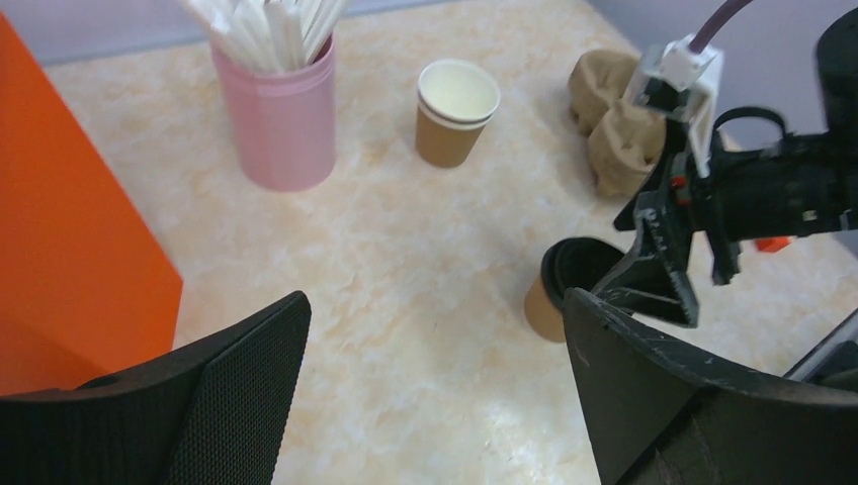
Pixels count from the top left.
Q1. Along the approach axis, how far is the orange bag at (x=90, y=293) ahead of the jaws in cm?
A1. 5.6 centimetres

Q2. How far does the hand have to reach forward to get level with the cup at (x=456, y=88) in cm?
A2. 34.5 centimetres

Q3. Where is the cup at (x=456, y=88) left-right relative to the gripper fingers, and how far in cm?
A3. 2.1 centimetres to the right

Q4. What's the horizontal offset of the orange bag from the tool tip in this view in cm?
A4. 19.8 centimetres to the left

